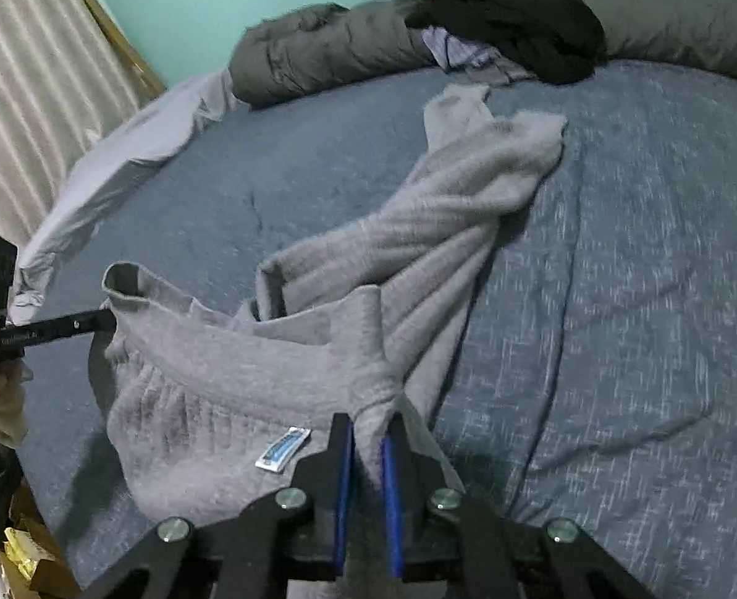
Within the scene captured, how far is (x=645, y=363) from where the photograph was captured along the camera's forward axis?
0.203 metres

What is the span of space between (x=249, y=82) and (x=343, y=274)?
882 millimetres

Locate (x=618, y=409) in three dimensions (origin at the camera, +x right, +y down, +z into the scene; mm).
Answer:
(158, 66, 194)

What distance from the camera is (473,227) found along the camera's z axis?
0.303 metres

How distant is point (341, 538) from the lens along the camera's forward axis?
65 mm

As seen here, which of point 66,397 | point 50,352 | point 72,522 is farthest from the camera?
point 50,352

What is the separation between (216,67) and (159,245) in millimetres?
1241

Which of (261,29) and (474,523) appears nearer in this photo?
(474,523)

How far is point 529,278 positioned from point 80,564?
0.507 m

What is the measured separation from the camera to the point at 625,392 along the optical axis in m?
0.198

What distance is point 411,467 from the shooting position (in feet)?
0.287

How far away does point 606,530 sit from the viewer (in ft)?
0.502

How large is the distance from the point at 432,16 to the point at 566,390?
0.768 metres

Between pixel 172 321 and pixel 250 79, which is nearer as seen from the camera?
pixel 172 321

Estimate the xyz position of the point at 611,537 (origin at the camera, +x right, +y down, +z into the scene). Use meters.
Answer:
(0.138, 0.129, 0.149)

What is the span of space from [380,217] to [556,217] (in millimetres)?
165

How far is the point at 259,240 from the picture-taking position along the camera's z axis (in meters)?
0.464

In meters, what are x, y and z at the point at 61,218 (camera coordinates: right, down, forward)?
(-0.839, -0.243, 0.775)

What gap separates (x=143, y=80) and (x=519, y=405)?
2.124m

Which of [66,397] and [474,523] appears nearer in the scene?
[474,523]

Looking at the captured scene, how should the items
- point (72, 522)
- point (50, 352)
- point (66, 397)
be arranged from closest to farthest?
1. point (72, 522)
2. point (66, 397)
3. point (50, 352)

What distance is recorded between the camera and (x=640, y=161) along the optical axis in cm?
33.0

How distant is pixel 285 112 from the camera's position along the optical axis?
0.851m
